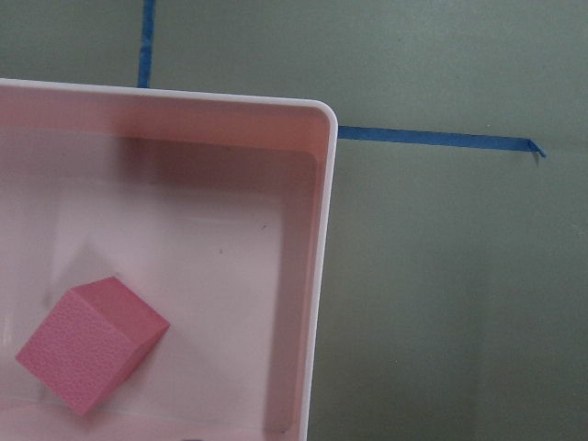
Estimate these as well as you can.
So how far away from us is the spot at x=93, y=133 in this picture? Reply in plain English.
In camera coordinates, the spot at x=93, y=133 has a depth of 34.6 centimeters.
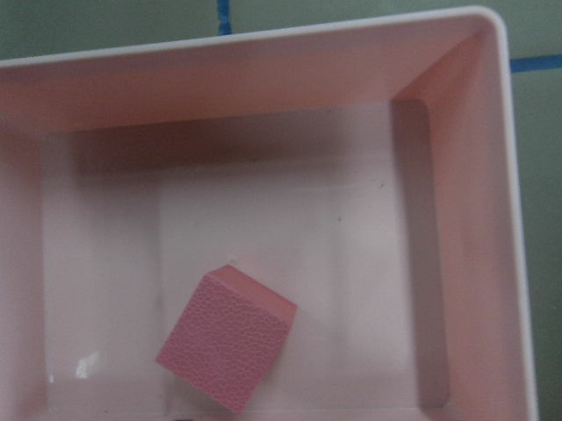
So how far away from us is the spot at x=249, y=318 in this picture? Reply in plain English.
In camera coordinates, the spot at x=249, y=318 has a depth of 24.0 centimeters.
